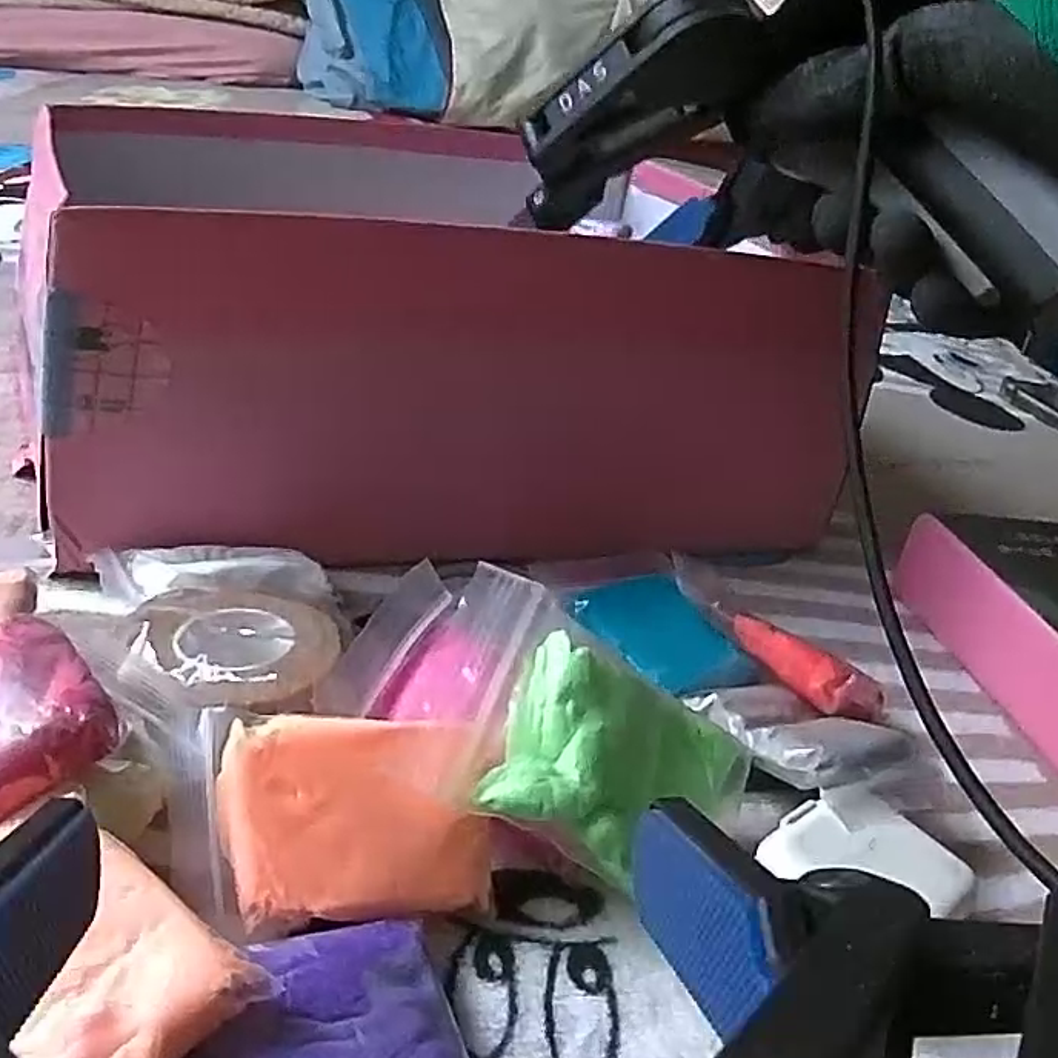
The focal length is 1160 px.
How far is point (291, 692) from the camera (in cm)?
23.6
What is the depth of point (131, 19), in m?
1.296
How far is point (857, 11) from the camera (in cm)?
28.2
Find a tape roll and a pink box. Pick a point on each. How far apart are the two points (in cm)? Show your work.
Tape roll: at (254, 654), depth ≈ 24.8 cm
Pink box: at (280, 326), depth ≈ 30.2 cm
Offset across the image ≈ 8.1 cm
Depth offset = 30.2 - 24.8 = 5.4 cm
Straight-line distance = √(offset across the image² + depth offset²) = √(8.1² + 5.4²) = 9.7 cm
